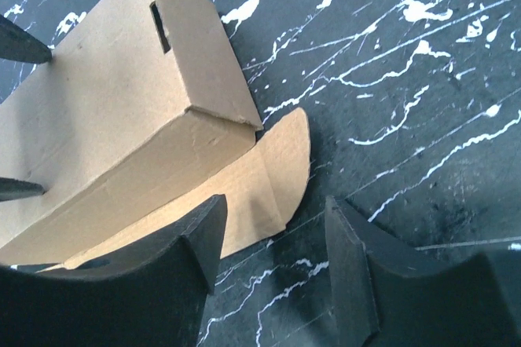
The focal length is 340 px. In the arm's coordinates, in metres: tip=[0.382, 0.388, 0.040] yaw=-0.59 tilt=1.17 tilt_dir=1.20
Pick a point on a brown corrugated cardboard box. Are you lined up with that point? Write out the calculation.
Brown corrugated cardboard box: at (127, 119)
Where the gripper would land if lowered vertically: (286, 204)
Error right in the picture: about -0.055 m
Error up in the picture: about 0.037 m
Picture right, in the arm's axes = (cos(yaw), sin(yaw)) = (cos(-0.59), sin(-0.59)) = (0.831, -0.556)
Picture up, in the arm's axes = (-sin(yaw), cos(yaw)) = (0.556, 0.831)
Move = error right * picture right + error up * picture up = -0.055 * (0.831, -0.556) + 0.037 * (0.556, 0.831) = (-0.025, 0.061) m
Target = tip + move = (0.382, 0.388) + (-0.025, 0.061) = (0.357, 0.449) m
Distance to move = sqrt((-0.025)^2 + 0.061^2) = 0.066 m
Lined up (within 0.02 m)? 0.066 >= 0.02, so no
